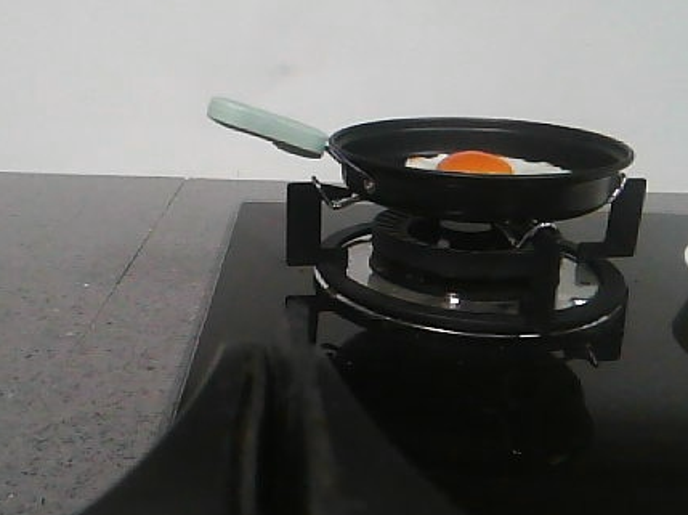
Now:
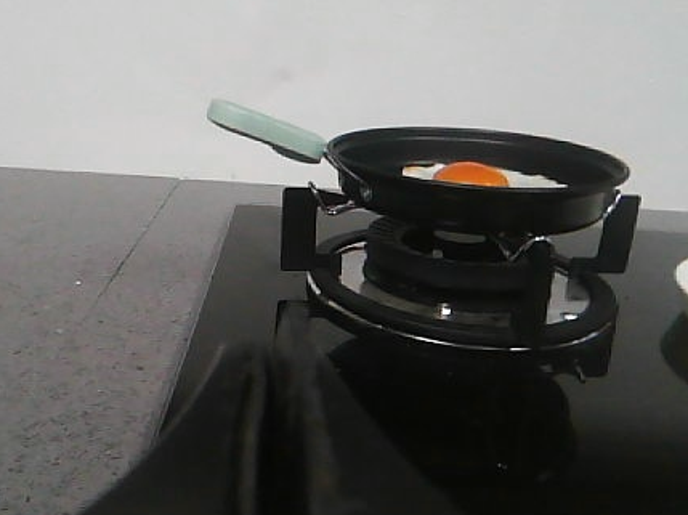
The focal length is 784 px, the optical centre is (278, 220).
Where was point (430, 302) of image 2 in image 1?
[438, 292]
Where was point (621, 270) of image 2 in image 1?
[629, 253]
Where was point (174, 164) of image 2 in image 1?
[178, 164]
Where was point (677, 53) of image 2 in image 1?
[679, 34]
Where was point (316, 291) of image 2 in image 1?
[324, 285]
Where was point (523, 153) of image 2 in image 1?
[527, 140]
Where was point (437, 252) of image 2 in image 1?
[443, 242]
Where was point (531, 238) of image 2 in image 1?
[536, 224]
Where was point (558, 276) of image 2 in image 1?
[567, 262]
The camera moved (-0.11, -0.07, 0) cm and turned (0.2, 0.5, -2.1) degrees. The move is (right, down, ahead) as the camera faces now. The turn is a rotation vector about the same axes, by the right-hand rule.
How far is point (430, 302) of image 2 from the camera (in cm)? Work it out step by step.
Match in image 1: (438, 292)
Lens distortion: small
Without the rotation = (438, 292) rotated by (-0.2, -0.5, 2.1) degrees = (428, 300)
Disparity in x = 428 - 430 = -2 px, too small to triangulate
Depth ≈ 42.3 cm
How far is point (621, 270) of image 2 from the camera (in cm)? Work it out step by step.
Match in image 1: (629, 253)
Lens distortion: small
Without the rotation = (629, 253) rotated by (-0.2, -0.5, 2.1) degrees = (619, 268)
Disparity in x = 619 - 621 = -2 px, too small to triangulate
Depth ≈ 49.0 cm
